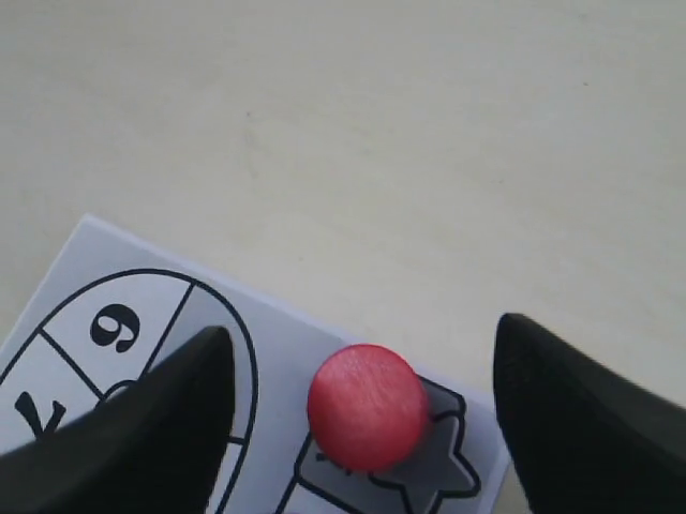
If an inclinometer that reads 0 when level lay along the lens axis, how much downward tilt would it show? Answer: roughly 68°
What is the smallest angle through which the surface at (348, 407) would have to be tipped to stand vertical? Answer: roughly 88°
